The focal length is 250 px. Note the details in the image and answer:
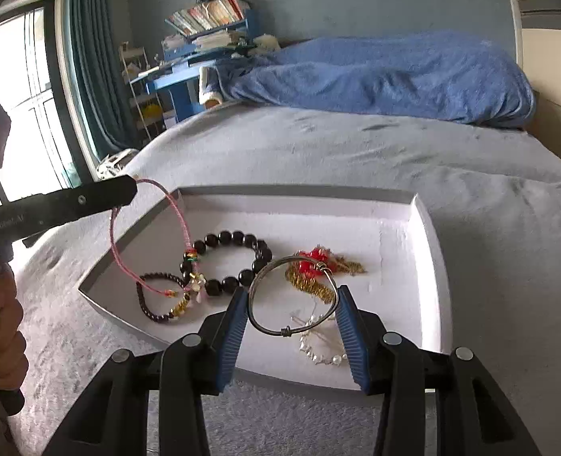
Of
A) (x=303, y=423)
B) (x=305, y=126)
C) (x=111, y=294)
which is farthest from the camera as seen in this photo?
(x=305, y=126)

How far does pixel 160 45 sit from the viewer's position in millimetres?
1499

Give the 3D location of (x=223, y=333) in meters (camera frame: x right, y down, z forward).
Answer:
(-0.022, 0.040, 0.086)

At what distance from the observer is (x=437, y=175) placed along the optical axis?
32.2cm

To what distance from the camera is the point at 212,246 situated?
24.8 centimetres

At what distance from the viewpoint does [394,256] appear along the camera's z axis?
0.661 feet

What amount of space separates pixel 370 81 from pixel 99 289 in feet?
3.095

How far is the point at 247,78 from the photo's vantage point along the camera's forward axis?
2.964 feet

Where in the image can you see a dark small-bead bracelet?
(153, 295)

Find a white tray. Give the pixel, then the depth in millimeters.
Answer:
(433,275), 147 millimeters

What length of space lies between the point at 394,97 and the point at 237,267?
0.820 m

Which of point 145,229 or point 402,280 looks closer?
point 402,280

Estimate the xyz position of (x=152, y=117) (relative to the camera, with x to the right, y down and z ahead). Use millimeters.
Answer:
(-1154, -994, 1848)

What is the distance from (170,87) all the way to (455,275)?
1933 mm

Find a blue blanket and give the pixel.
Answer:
(393, 79)

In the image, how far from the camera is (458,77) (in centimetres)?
56.9

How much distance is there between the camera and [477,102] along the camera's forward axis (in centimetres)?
53.9

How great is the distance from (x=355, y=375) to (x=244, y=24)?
5.962 feet

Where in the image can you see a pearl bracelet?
(321, 352)

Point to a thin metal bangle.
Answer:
[269,273]

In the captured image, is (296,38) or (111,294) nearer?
(111,294)

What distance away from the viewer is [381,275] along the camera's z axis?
0.188 meters

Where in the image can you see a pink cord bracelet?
(177,219)
